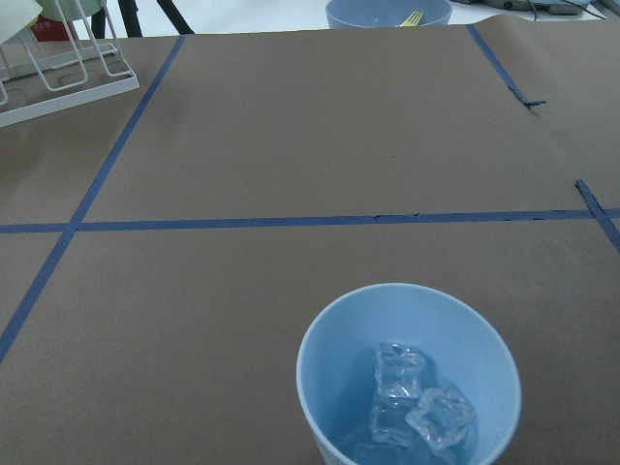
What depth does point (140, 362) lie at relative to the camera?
26.3cm

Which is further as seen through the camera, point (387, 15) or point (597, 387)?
point (387, 15)

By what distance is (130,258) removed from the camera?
0.325 meters

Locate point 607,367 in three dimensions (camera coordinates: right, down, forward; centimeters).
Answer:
(16.4, 7.3, 24.7)

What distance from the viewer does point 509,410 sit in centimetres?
15.7

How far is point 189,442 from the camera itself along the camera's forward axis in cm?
22.9

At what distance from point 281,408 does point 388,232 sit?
5.91 inches

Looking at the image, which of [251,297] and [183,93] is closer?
[251,297]

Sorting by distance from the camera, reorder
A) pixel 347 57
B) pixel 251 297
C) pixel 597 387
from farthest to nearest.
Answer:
1. pixel 347 57
2. pixel 251 297
3. pixel 597 387

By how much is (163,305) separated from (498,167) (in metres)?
0.291

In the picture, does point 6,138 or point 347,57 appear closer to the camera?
point 6,138

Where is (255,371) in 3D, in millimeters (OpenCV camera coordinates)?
(-31, 77, 256)

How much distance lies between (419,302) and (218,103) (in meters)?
0.378

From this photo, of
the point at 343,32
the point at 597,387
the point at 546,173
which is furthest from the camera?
the point at 343,32

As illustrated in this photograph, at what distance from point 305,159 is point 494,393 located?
279mm

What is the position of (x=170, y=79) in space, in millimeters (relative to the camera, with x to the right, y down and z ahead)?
(-167, -185, 536)

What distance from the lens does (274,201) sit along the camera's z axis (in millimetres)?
364

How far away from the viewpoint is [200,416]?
23.8 cm

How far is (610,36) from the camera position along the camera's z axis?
575mm

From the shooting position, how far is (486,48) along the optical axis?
560mm

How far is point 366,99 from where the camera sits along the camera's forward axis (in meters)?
0.481

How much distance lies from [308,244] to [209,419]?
13.8 centimetres

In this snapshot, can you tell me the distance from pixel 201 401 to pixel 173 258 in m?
0.115
